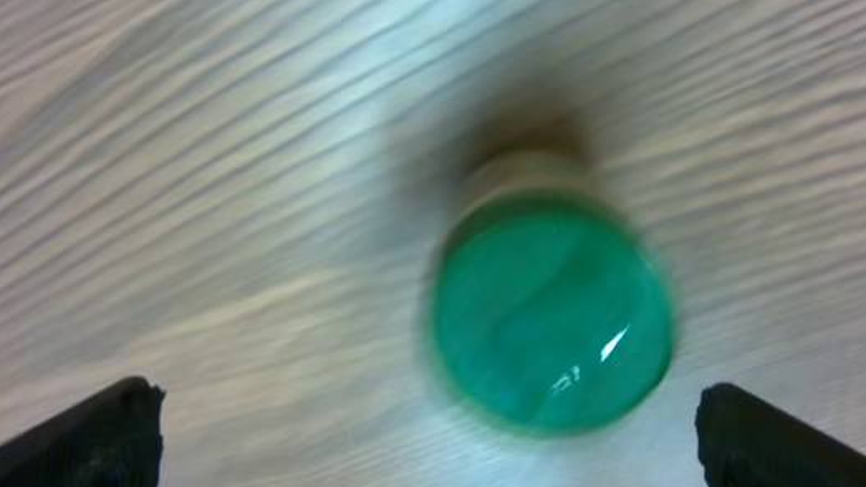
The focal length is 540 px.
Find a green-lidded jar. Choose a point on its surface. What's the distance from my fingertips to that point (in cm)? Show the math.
Where the fingertips would meet: pixel (441, 408), depth ≈ 9.5 cm
Green-lidded jar: pixel (552, 303), depth ≈ 14.3 cm
Forward = object depth − fingertip depth = 14.3 − 9.5 = 4.8 cm
Right of the fingertips ≈ 2.9 cm
Down from the fingertips ≈ -1.0 cm
Straight-line distance = √(forward² + right² + down²) = √(4.8² + 2.9² + (-1.0)²) = 5.7 cm
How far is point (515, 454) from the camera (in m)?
0.256
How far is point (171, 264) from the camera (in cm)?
24.3
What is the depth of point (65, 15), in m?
0.214
